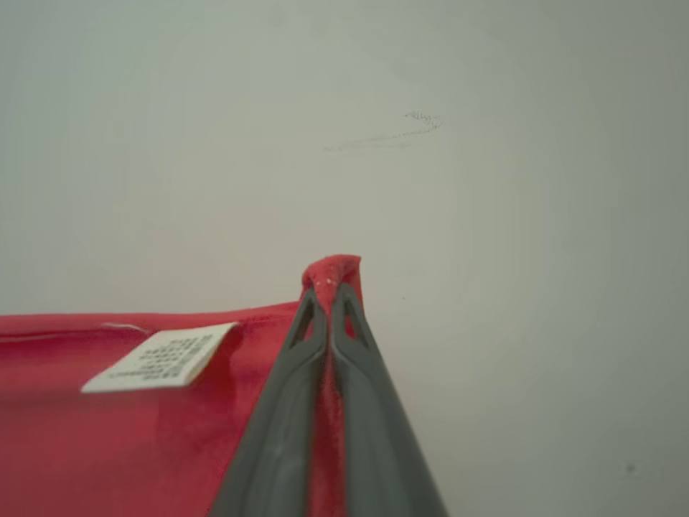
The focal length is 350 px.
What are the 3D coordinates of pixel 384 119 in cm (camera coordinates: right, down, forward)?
(3.4, -11.9, 31.0)

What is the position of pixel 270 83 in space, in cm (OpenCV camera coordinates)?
(-6.5, -15.4, 32.1)

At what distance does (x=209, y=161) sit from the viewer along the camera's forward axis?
32.6 cm

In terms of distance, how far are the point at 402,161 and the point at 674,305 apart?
0.24 meters

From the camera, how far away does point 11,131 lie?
0.35m

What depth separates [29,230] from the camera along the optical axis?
34.9cm

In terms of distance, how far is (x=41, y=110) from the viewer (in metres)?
0.35

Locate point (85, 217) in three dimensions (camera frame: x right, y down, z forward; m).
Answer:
(-0.252, -0.040, 0.340)

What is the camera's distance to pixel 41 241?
347mm

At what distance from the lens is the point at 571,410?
270 millimetres

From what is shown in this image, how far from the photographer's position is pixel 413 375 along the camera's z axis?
0.29 metres

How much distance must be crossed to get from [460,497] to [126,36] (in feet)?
1.70

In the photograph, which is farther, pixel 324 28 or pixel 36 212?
pixel 36 212

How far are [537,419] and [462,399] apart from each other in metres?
0.06

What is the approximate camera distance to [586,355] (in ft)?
0.88

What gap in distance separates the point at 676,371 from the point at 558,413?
94mm

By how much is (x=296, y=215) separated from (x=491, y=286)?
17.8 centimetres

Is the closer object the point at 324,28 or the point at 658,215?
the point at 658,215

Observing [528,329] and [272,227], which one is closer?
[528,329]

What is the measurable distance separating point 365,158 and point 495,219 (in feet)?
0.40

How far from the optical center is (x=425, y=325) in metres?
0.29
